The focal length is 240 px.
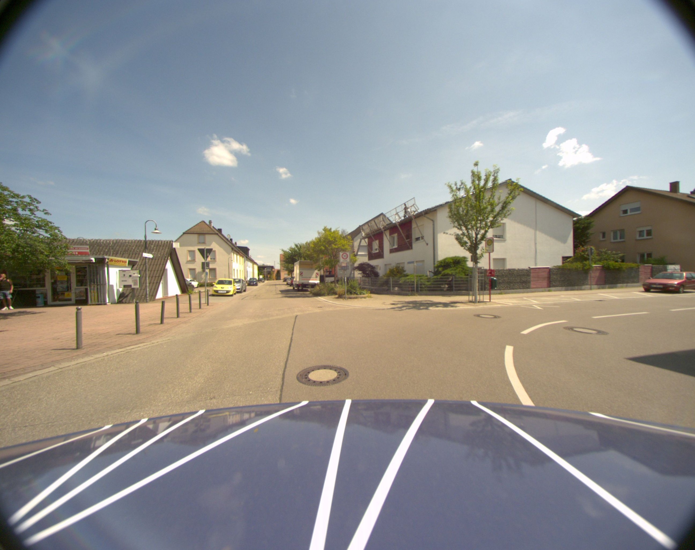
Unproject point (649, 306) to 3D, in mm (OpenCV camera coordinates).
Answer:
(13996, 1319, 11361)

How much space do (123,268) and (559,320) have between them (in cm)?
2212

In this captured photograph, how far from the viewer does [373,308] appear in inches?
465

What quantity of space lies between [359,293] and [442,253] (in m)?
7.27

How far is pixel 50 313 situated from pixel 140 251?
6385mm

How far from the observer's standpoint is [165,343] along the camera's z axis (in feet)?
19.9

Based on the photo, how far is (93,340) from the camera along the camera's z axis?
6537mm

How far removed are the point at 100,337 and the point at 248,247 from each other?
202 feet

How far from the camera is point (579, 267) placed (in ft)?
58.7

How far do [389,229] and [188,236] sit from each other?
3441 centimetres

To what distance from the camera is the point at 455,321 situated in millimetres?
8455

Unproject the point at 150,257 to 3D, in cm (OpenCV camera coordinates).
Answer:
(-1188, -119, 1463)

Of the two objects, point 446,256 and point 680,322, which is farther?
point 446,256

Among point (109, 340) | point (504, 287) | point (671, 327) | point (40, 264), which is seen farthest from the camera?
point (504, 287)

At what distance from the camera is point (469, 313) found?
995 centimetres

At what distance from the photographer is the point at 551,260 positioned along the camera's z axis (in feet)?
69.3

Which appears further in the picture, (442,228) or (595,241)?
(595,241)

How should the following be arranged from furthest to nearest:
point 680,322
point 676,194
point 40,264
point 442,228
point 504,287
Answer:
1. point 676,194
2. point 442,228
3. point 504,287
4. point 40,264
5. point 680,322

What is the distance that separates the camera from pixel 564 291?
1774 centimetres

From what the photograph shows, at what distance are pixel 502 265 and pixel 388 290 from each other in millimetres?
9710

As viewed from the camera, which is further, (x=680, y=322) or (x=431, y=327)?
(x=680, y=322)

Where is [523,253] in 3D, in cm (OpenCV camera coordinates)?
(1448, -199, 2021)

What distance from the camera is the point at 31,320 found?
32.4 feet
